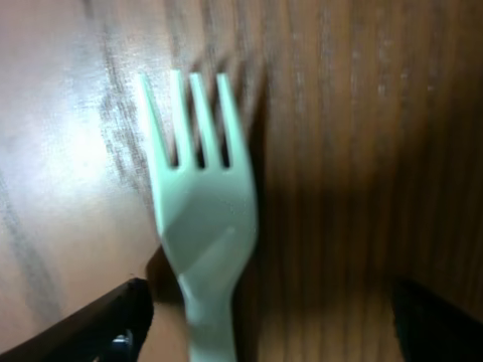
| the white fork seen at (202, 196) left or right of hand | left |
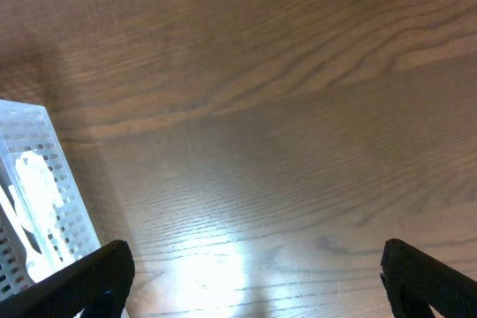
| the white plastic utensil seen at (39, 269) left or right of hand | left |
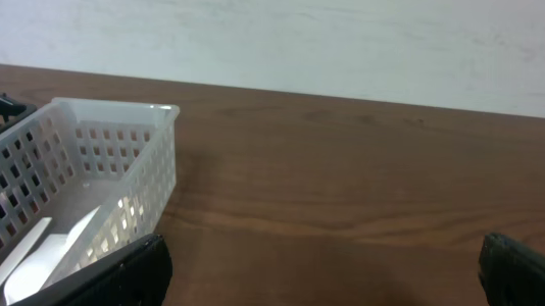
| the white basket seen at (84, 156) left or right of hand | left |
